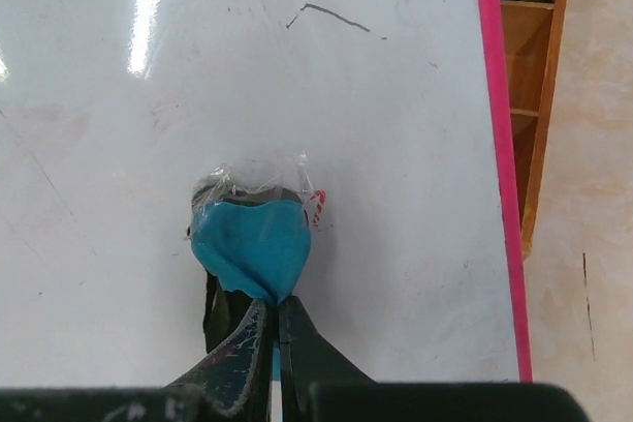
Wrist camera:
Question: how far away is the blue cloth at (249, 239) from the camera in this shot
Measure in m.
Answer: 0.132 m.

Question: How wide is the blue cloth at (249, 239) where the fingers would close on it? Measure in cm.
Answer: 3.4 cm.

